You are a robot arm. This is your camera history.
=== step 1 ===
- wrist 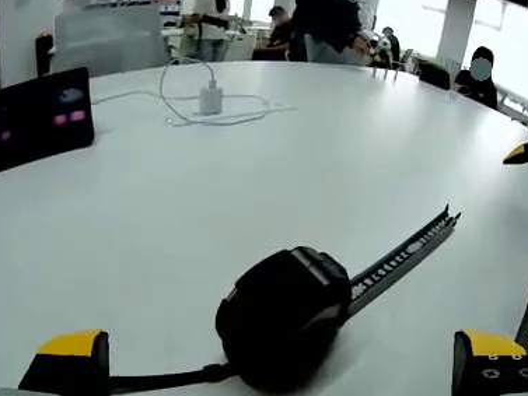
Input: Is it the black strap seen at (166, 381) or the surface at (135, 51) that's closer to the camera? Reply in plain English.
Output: Between the black strap seen at (166, 381) and the surface at (135, 51), the one closer to the camera is the black strap seen at (166, 381).
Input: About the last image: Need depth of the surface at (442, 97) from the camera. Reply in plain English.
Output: The distance from the camera to the surface at (442, 97) comes out to 122.7 cm.
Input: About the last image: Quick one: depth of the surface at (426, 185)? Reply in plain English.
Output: By my estimate, the surface at (426, 185) is 42.4 cm from the camera.
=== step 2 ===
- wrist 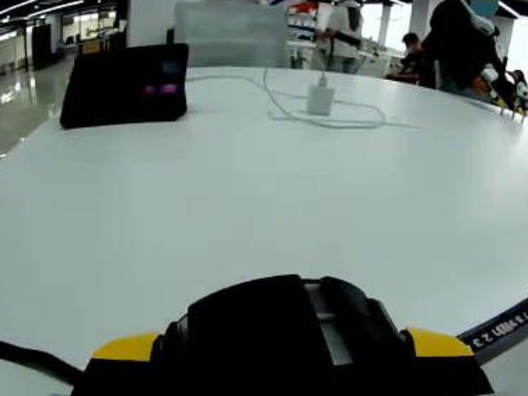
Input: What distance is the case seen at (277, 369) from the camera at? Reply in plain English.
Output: The z-distance from the camera to the case seen at (277, 369) is 6.8 cm.
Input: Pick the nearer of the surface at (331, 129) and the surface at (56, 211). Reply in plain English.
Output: In the depth comparison of the surface at (331, 129) and the surface at (56, 211), the closer one is the surface at (56, 211).
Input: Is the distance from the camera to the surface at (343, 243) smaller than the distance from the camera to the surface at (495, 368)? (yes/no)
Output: No.
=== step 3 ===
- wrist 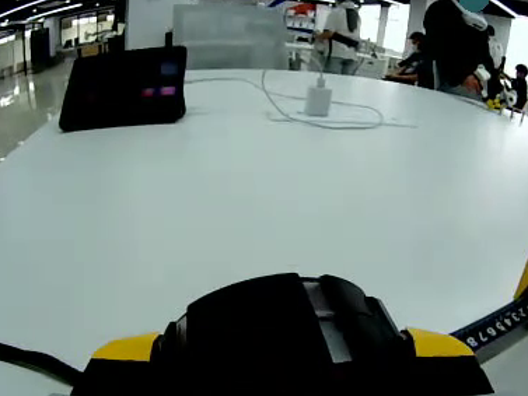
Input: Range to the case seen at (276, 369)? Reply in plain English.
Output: Along the camera's viewing axis, the case seen at (276, 369) is 6.8 cm out.
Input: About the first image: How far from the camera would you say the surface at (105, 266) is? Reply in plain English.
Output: Along the camera's viewing axis, the surface at (105, 266) is 24.3 cm out.
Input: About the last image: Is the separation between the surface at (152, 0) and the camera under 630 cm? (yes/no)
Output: Yes.
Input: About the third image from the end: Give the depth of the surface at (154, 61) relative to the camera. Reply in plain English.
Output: Measured from the camera, the surface at (154, 61) is 107.2 cm away.
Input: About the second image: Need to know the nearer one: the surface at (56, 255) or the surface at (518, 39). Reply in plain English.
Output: Of the surface at (518, 39) and the surface at (56, 255), the one nearer the lens is the surface at (56, 255).
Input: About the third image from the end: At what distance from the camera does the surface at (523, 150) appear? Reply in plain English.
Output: Measured from the camera, the surface at (523, 150) is 33.8 cm away.
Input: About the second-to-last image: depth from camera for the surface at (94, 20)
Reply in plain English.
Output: The estimated depth of the surface at (94, 20) from the camera is 439.4 cm.
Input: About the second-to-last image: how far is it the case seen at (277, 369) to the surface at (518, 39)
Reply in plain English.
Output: A string stretched from the case seen at (277, 369) to the surface at (518, 39) would measure 636.1 cm.
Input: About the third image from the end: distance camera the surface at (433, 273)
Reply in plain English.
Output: The scene depth at the surface at (433, 273) is 26.8 cm.
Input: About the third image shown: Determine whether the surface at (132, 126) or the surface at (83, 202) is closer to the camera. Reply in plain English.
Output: Of the surface at (132, 126) and the surface at (83, 202), the one in front from the camera's view is the surface at (83, 202).
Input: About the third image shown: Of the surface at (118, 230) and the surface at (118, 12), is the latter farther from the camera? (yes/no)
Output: Yes.
